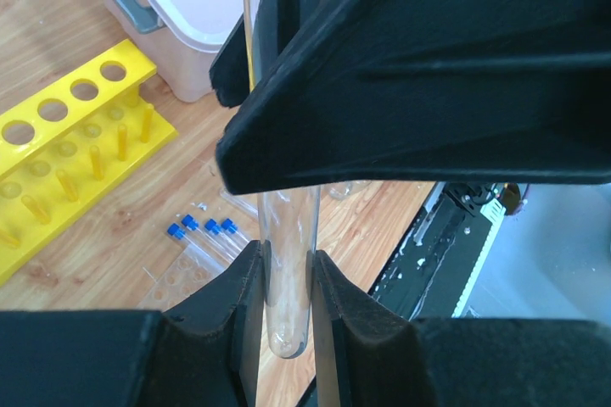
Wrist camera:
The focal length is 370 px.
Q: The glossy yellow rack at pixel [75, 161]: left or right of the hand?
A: The glossy yellow rack at pixel [75, 161]? left.
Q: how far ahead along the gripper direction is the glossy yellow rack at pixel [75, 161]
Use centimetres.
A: I'd say 18.8 centimetres.
